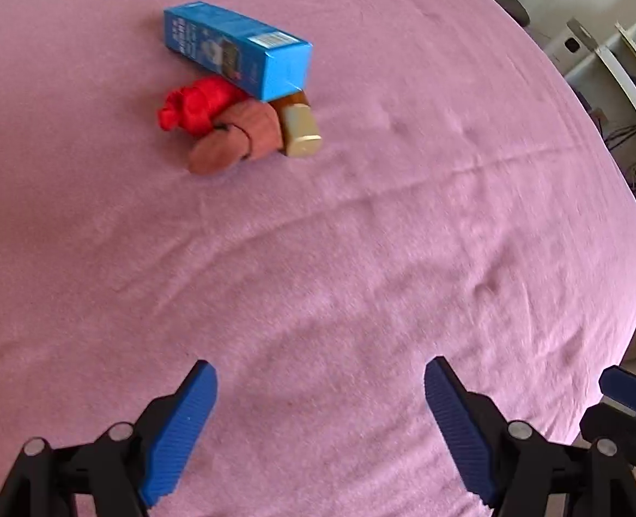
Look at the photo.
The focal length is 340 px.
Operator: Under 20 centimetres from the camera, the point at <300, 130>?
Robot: Nope.
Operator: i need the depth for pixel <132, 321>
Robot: 21.5 centimetres.
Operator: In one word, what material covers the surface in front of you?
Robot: Cloth
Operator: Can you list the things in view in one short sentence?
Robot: There is a blue box, a bright red object, a reddish-brown object and a gold-and-brown item on a pink cloth, along with black gripper fingers with blue pads.
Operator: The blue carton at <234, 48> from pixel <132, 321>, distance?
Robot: 22.2 centimetres.
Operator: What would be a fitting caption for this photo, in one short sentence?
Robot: A robot gripper reaches over a cloth-covered table with a small cluster of objects on it.
